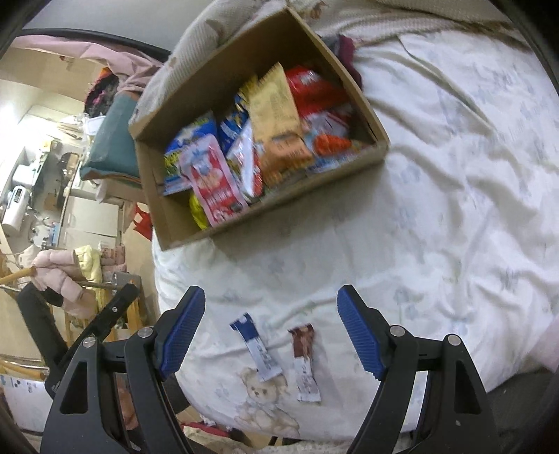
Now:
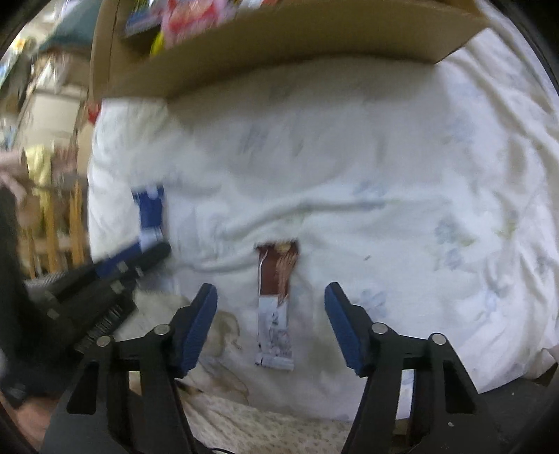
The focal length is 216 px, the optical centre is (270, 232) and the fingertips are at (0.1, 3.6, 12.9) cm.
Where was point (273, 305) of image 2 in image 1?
[302, 362]
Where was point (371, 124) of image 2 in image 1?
[341, 241]
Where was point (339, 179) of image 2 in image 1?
[329, 283]
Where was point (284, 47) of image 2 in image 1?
[280, 201]
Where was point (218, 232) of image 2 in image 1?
[266, 325]
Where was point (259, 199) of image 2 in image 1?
[286, 303]
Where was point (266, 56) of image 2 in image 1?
[270, 207]
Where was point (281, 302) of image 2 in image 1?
[306, 359]
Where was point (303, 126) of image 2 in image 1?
[303, 255]
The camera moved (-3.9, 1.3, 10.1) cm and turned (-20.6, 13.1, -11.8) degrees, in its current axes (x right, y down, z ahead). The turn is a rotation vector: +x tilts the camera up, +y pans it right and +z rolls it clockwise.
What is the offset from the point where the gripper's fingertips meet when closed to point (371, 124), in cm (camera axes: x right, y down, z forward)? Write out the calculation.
Same point in image 1: (341, 241)
Lens distortion: too large to triangulate
Estimated depth ≈ 12.1 cm
Right of the camera ≈ 6.8 cm
Down from the camera ≈ -7.3 cm
From the fingertips = (right, down, depth) - fingertips = (6.8, -7.3, 12.1) - (0.1, 3.6, 12.9) = (6.7, -10.9, -0.8) cm
Between the fingers? no
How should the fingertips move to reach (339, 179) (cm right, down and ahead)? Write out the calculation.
Same point in image 1: (329, 283)
Lens distortion: small
Without the rotation = (329, 283) rotated by (20.6, -13.1, 11.8) degrees = (274, 210)
Parallax in x = 274 - 339 = -65 px
Pixels from centre = 274 - 270 = 4 px
Depth = (focal length · move right - pixels from centre · move ahead) / parallax = (216 · (-3.9) - 4 · 10.1) / (-65) = (-842.4 - 40.4) / (-65) = -882.8 / (-65) = 13.6 cm
Right of the camera ≈ 4.6 cm
Down from the camera ≈ -3.5 cm
From the fingertips = (right, down, depth) - fingertips = (4.6, -3.5, 13.6) - (0.1, 3.6, 12.9) = (4.5, -7.1, 0.7) cm
Between the fingers? no
